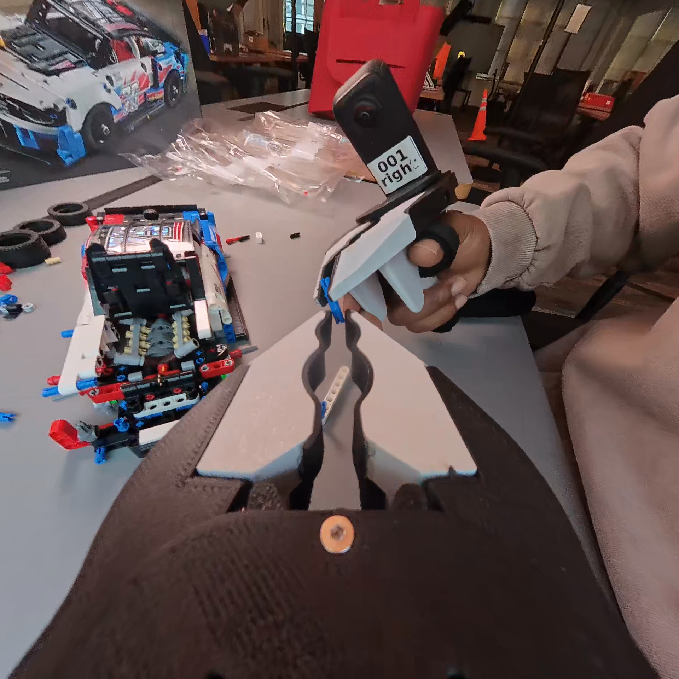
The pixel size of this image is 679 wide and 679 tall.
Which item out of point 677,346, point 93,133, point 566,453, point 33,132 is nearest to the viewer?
point 677,346

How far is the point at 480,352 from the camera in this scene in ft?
0.941

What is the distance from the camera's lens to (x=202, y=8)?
2.104 metres

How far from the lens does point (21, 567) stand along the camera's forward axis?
14.0 cm

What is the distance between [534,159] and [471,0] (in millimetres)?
2634

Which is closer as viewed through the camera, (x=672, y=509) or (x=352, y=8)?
(x=672, y=509)

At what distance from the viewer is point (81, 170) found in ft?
1.521

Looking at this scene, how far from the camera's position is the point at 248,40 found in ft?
10.407

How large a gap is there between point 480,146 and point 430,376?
105.4 centimetres

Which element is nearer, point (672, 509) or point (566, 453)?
point (672, 509)

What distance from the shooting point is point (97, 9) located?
0.398 meters

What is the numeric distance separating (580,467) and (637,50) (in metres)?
6.938

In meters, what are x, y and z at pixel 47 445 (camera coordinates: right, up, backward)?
(-0.185, -0.067, -0.180)

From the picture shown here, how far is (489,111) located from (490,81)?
0.492m

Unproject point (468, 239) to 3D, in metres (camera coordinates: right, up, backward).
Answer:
(0.097, 0.076, -0.215)

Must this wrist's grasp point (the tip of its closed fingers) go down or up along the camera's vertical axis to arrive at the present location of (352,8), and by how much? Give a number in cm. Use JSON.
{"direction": "up", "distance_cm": 81.3}

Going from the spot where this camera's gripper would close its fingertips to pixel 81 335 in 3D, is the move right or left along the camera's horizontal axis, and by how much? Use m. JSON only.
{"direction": "left", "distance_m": 0.167}

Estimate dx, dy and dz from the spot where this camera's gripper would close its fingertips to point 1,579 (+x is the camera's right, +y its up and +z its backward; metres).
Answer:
(-0.162, -0.130, 0.016)

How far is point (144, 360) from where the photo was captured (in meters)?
0.196

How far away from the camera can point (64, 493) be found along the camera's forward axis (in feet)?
0.537

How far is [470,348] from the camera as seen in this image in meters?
0.289

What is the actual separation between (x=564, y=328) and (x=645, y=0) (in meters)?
6.861

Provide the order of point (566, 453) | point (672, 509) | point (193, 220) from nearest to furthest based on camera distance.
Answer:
1. point (672, 509)
2. point (566, 453)
3. point (193, 220)

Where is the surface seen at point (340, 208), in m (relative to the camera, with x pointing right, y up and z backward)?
(0.002, 0.231, -0.503)

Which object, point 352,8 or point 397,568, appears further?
point 352,8

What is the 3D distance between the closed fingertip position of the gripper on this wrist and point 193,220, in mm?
252

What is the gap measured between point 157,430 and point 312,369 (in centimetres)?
12.6
